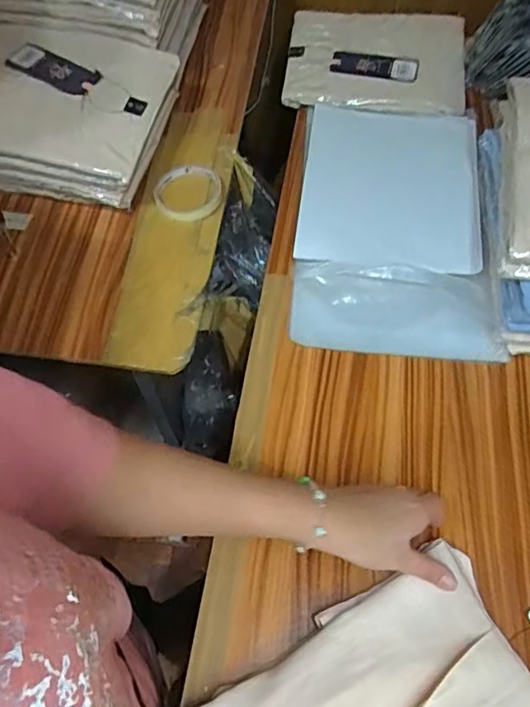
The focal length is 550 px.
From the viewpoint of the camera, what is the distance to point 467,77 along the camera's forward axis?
79.5 centimetres

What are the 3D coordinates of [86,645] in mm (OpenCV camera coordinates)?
(-72, 119, 225)

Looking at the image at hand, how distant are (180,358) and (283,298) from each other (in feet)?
0.439

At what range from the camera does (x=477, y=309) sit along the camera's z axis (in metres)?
0.619

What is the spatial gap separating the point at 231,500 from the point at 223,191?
44.3 centimetres

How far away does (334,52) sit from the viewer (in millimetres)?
802

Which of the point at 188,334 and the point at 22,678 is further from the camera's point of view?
the point at 188,334

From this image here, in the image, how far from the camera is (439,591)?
44.3 centimetres

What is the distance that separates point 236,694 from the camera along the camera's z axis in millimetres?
415

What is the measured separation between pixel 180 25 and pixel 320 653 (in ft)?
2.583

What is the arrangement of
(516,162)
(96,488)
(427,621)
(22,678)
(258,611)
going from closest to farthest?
1. (22,678)
2. (96,488)
3. (427,621)
4. (258,611)
5. (516,162)

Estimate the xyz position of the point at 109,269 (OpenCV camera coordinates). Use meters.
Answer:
(-0.183, -0.098, 0.650)

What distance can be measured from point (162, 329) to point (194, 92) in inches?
15.75

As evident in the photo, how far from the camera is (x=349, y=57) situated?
0.798 metres

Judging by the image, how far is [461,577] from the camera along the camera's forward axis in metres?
0.460

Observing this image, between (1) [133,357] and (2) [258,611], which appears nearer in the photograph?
(2) [258,611]

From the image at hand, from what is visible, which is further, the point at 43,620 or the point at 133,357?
the point at 133,357

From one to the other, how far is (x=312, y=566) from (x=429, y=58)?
2.379 feet

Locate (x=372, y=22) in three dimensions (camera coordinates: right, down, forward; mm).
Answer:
(164, -508, 851)

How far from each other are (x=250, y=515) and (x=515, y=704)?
0.815 ft

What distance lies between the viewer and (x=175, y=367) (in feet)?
1.927

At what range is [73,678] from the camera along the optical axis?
21.3 cm

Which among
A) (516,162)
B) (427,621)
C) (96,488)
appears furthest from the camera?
(516,162)
